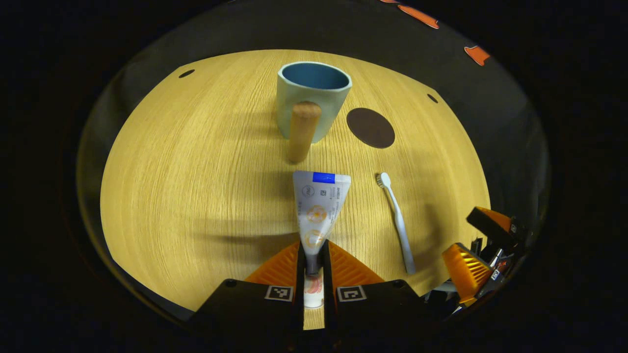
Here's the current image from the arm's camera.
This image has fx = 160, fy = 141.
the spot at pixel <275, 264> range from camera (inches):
4
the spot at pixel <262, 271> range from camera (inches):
3
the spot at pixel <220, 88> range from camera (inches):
11
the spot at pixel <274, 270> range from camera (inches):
4
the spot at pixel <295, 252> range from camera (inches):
5
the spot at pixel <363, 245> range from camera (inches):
7
